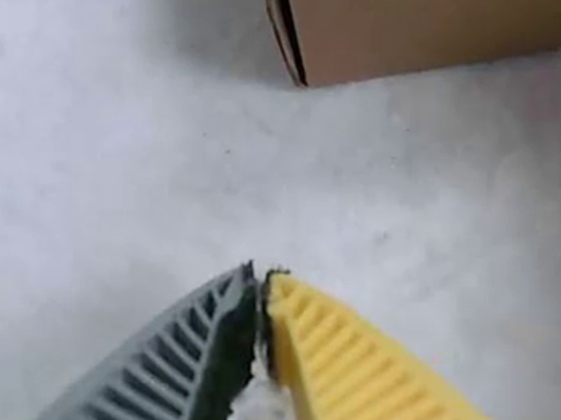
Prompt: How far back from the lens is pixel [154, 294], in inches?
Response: It's roughly 7.3 inches from the lens.

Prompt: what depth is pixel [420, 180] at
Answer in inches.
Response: The camera is 7.3 inches from pixel [420, 180].

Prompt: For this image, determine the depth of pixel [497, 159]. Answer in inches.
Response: I'd say 7.3 inches.

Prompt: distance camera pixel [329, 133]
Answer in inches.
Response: Estimated at 7.6 inches.

